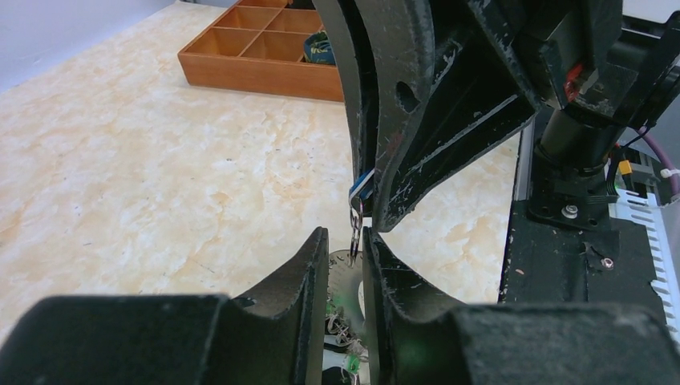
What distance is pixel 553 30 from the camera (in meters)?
0.083

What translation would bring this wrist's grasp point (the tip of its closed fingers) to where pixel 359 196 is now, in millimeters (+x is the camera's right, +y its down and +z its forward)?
(6, -18, -11)

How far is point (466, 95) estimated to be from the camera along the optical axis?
119 mm

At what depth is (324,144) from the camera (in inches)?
16.15

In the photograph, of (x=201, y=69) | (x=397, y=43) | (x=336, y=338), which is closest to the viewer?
(x=397, y=43)

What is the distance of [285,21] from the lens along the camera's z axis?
0.554m

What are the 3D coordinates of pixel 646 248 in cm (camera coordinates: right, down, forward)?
(26.2, 4.8, 29.8)

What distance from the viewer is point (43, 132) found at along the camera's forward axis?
0.439m

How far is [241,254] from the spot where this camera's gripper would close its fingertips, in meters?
0.192

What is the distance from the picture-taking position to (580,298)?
27.4 cm

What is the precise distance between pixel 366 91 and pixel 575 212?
11.72 inches

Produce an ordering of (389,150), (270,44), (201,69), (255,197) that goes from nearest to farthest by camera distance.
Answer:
(389,150) < (255,197) < (201,69) < (270,44)

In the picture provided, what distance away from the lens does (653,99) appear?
0.260m

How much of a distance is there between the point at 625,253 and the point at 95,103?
644 millimetres

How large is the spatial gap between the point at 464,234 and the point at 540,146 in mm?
142

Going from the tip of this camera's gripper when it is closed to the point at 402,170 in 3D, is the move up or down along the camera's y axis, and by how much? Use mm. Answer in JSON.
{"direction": "up", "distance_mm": 27}

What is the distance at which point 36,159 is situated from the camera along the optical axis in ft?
1.332

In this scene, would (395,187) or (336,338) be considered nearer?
(395,187)

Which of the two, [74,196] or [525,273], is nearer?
[525,273]

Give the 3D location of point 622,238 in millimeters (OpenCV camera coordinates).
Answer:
(247, 41, 305)

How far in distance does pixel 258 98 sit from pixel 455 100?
1.327 ft

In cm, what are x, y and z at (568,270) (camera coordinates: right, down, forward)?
(18.9, 6.6, 29.1)

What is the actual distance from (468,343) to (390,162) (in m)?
0.080

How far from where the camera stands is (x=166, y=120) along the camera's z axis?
0.450 metres

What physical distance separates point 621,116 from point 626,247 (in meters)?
0.114

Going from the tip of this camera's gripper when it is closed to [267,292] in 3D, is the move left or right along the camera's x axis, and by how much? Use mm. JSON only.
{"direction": "left", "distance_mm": 18}

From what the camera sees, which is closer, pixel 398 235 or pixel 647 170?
pixel 398 235
